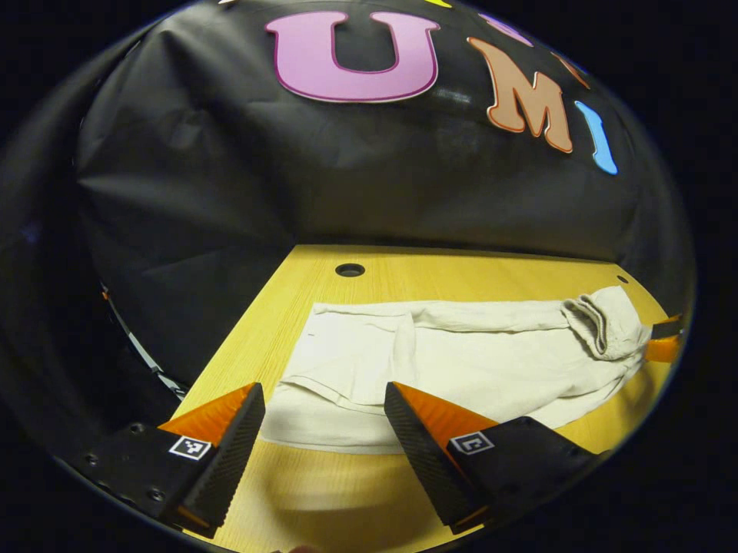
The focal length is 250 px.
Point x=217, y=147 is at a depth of 31.6 centimetres.
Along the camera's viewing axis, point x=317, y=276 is 40.3 centimetres out.
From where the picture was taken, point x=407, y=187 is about 42.4 centimetres away.
